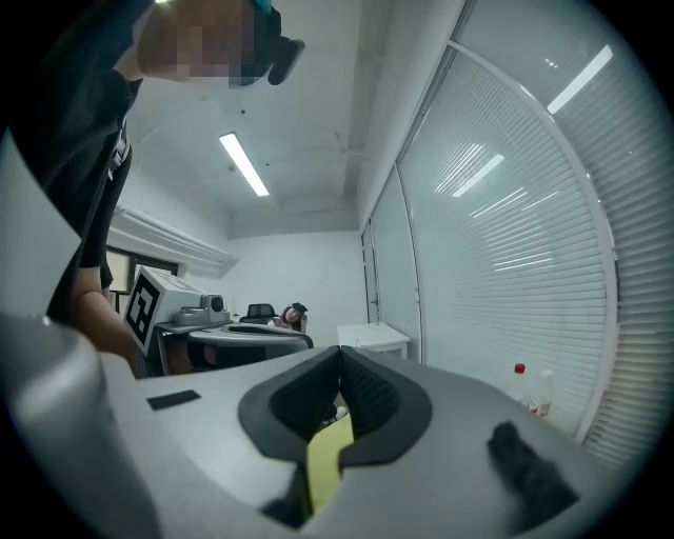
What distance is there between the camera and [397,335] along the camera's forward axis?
4.704ft

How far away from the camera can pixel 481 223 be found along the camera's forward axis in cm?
56.4

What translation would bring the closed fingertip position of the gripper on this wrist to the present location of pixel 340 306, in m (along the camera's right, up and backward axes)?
(0.043, -0.733, -3.081)

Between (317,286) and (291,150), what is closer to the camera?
(291,150)

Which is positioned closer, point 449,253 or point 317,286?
point 449,253

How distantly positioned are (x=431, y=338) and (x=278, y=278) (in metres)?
2.949

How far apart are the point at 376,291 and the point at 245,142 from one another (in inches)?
119.42

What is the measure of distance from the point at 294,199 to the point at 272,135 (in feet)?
5.570

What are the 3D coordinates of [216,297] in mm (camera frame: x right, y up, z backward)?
(-145, -34, -158)

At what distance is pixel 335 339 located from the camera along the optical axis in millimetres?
3102

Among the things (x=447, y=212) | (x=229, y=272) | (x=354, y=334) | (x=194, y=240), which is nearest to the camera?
(x=447, y=212)

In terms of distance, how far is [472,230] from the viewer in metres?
0.629

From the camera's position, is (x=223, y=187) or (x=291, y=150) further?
(x=223, y=187)

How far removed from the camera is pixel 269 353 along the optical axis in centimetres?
10.3

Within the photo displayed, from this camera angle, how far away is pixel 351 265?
130.27 inches

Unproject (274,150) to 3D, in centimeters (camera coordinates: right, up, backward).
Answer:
(-102.9, 189.3, -207.3)

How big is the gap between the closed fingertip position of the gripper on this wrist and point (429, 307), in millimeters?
1172

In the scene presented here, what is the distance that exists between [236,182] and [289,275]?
2.138 m

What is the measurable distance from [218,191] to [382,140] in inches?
123.16

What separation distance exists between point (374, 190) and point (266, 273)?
2.624 metres

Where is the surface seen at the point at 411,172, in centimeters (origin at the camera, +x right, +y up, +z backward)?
(59.4, 79.4, -111.8)

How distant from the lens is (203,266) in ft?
8.628

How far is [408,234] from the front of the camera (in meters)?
1.301

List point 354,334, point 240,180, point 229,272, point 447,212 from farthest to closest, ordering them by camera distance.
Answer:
point 229,272
point 240,180
point 354,334
point 447,212

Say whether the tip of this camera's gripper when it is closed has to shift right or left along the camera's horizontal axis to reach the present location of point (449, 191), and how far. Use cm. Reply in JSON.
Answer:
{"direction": "right", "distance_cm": 63.8}

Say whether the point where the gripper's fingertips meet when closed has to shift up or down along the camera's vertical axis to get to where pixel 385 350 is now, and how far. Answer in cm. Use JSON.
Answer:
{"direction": "down", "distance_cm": 65.6}

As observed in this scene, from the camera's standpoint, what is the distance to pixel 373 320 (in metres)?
2.656
